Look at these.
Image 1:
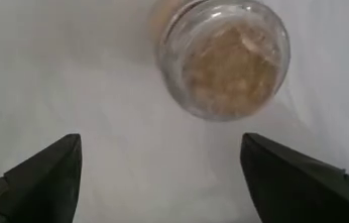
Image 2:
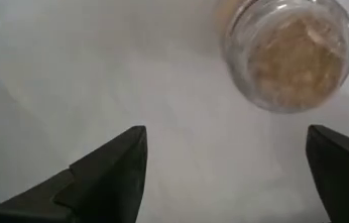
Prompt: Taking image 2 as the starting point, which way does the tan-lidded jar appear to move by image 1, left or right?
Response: Left.

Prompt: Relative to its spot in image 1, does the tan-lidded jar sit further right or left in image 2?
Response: Right.

